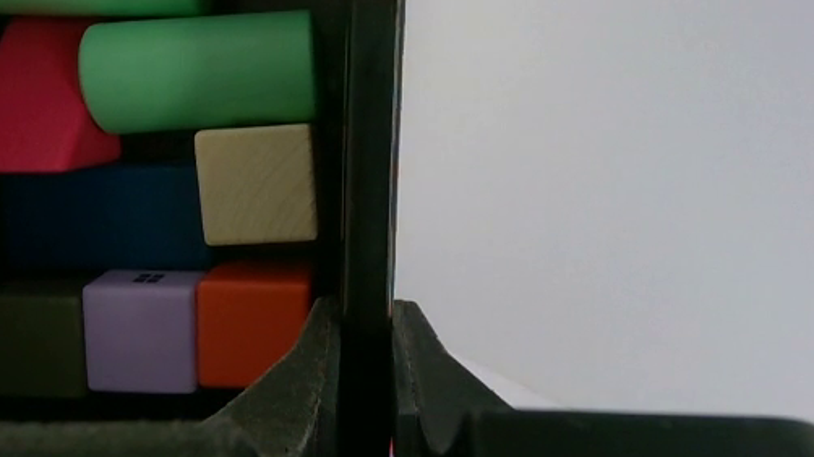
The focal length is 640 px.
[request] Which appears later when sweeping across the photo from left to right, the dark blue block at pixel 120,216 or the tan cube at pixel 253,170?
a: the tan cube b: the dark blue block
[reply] a: the tan cube
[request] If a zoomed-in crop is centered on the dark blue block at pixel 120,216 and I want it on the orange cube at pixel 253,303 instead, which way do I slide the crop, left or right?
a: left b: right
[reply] b: right
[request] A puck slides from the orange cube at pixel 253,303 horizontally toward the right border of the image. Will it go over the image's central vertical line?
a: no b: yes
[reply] b: yes
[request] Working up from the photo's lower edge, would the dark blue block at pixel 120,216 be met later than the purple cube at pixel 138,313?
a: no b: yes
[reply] b: yes
